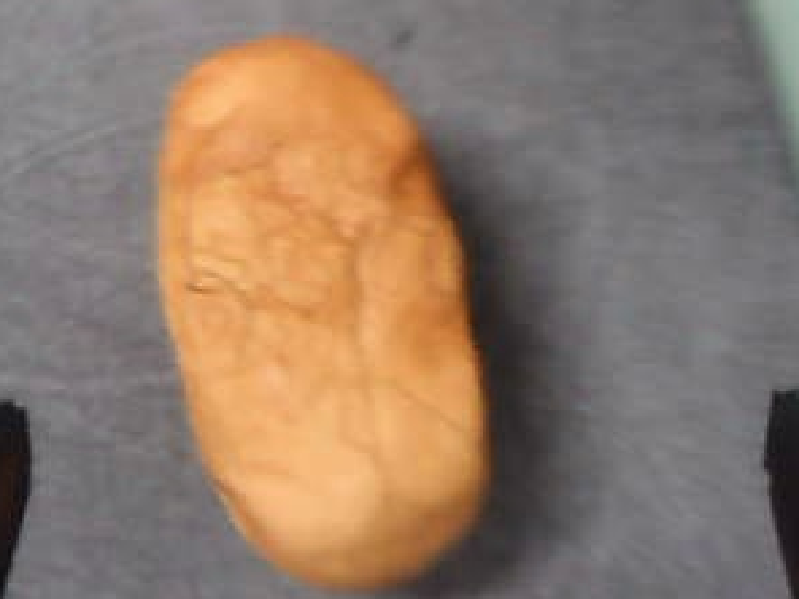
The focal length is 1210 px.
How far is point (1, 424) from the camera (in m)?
0.115
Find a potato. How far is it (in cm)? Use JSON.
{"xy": [317, 308], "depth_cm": 19.3}
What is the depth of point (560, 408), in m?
0.236
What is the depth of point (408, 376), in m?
0.190
